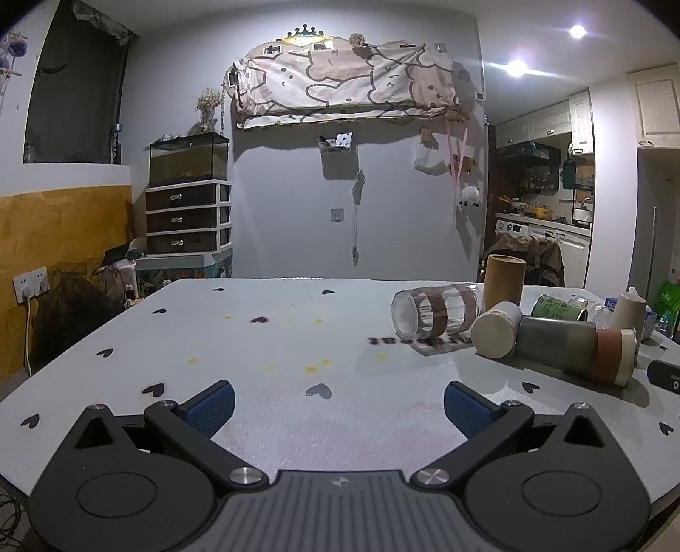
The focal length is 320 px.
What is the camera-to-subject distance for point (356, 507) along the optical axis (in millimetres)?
50

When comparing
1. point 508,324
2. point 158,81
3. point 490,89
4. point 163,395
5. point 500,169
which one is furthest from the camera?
point 500,169

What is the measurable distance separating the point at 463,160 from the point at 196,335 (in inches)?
47.93

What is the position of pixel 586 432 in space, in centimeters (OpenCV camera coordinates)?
(7.1, 3.5, 6.5)

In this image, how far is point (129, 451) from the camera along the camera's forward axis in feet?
0.202

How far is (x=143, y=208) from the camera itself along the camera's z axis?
1.226 m

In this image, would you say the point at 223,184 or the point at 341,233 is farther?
the point at 341,233

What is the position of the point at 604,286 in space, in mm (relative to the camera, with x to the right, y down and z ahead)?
(1647, -146, 1459)

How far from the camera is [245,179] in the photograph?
47.69 inches

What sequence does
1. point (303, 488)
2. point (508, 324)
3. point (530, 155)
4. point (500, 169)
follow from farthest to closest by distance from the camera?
point (500, 169) > point (530, 155) > point (508, 324) > point (303, 488)

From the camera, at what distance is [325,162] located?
1.188 m

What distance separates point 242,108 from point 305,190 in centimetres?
45.0

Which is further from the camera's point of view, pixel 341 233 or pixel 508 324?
pixel 341 233

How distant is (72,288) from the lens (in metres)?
0.704

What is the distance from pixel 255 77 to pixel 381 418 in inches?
53.52

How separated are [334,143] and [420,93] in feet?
1.396

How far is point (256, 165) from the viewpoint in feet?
3.908

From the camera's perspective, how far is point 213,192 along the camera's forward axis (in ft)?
3.400

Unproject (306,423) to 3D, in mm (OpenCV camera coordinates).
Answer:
(-30, 103, 275)

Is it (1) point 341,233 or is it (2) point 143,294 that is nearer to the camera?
(2) point 143,294

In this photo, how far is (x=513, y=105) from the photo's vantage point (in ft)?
6.630

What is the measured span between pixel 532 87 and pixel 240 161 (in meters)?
2.099

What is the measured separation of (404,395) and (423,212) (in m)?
1.093
